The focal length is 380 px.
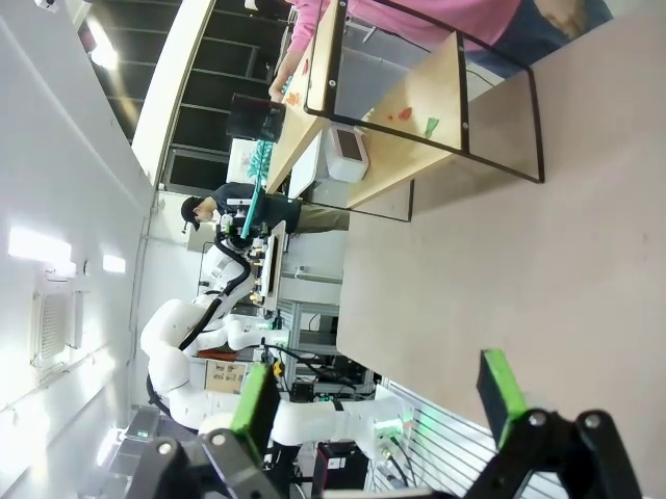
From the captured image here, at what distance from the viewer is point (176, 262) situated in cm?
541.2

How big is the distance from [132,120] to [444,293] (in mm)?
5977

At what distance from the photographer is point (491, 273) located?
574mm

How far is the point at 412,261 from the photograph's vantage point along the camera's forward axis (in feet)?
2.851

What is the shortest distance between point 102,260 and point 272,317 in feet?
7.595

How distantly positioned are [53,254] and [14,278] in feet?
2.019

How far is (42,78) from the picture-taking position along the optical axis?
1.775m

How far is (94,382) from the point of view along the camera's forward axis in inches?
135.26

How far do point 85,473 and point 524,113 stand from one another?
14.391 feet

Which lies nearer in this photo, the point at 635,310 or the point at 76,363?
the point at 635,310

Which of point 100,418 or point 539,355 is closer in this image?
point 539,355

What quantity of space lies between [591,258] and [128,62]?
6.524 m

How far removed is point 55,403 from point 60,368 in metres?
0.325

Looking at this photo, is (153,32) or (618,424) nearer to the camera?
(618,424)

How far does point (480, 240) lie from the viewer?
61.6cm

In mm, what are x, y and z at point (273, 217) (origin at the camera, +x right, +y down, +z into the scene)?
(-324, -259, 2343)

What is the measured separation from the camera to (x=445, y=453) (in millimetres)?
808

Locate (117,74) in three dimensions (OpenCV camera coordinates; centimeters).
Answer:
(-333.2, -296.7, 491.4)

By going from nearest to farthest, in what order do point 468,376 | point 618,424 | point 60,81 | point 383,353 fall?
point 618,424
point 468,376
point 383,353
point 60,81

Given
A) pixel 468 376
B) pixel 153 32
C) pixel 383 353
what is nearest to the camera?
pixel 468 376

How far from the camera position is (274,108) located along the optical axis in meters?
0.623

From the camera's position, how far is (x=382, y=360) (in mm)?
936

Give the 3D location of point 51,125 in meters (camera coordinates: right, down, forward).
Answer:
(-1.977, -0.969, 2.100)
